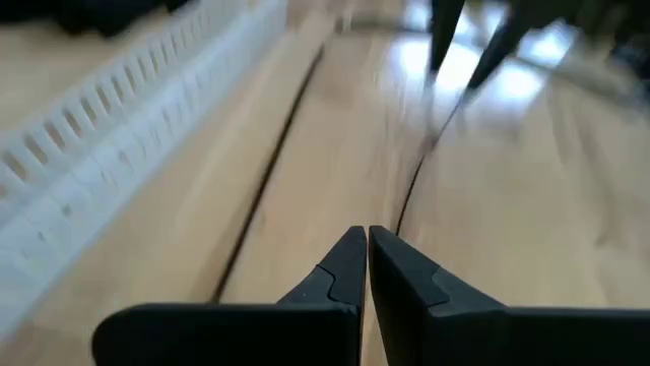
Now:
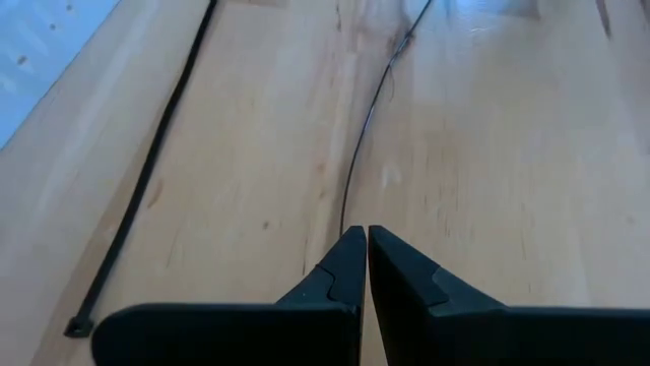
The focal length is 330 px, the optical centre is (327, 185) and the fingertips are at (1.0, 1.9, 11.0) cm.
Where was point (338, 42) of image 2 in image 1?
[386, 138]
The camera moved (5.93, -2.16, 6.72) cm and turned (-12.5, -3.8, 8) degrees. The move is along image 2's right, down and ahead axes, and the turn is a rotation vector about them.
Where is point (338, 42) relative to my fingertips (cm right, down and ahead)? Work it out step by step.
Same point in image 1: (386, 138)
Lens distortion: small
Corrected for the turn = (386, 138) rotated by (12.5, 3.8, -8) degrees = (400, 50)
Parallax in x = 400 - 338 = 62 px
Pixels from centre = 400 - 327 = 73 px
Depth = (focal length * move right - pixels from centre * move ahead) / parallax = (330 * 5.93 - 73 * 6.72) / 62 = (1956.9 - 490.56) / 62 = 1466.34 / 62 = 23.7 cm
Right of the camera = (x - centre x) * depth / focal length = (338 - 327) * 23.7 / 330 = 0.8 cm
Down from the camera = (y - centre y) * depth / focal length = (42 - 185) * 23.7 / 330 = -10.3 cm
From the fingertips = (right, down, depth) - fingertips = (0.8, -10.3, 23.7) - (1.0, 1.9, 11.0) = (-0.2, -12.2, 12.7) cm
Between the fingers? no
